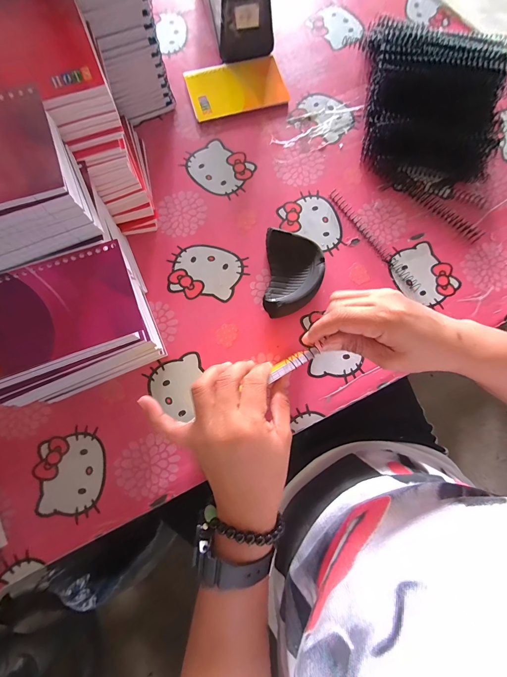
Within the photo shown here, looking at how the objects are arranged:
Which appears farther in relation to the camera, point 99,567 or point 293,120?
point 99,567

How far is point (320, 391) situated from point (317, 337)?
10.6 cm

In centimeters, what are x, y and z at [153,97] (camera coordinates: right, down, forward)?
(-13.1, -31.3, 37.0)

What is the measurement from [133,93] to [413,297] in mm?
428

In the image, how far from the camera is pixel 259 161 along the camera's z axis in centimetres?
37.8

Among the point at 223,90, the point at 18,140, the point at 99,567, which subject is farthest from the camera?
the point at 99,567

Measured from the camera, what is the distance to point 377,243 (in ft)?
1.162

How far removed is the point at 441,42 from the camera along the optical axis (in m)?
0.342

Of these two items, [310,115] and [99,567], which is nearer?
[310,115]

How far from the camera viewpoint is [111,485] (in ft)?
0.979

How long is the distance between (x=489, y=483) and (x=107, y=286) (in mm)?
1487

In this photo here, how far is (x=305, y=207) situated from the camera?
36.7 cm

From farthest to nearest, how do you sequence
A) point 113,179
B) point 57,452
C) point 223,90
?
point 223,90, point 57,452, point 113,179

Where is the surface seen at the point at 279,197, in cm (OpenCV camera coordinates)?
(3.4, -18.3, 36.9)

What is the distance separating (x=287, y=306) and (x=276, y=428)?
0.464ft

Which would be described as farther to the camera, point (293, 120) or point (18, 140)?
point (293, 120)

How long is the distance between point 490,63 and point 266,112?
269 millimetres

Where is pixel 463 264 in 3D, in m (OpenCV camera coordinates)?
(0.265, -0.093, 0.357)

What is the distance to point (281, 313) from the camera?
0.322m

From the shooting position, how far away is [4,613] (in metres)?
0.925

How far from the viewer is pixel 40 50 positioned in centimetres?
27.2

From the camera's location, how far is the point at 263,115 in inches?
15.49

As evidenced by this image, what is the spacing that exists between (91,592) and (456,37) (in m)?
1.258
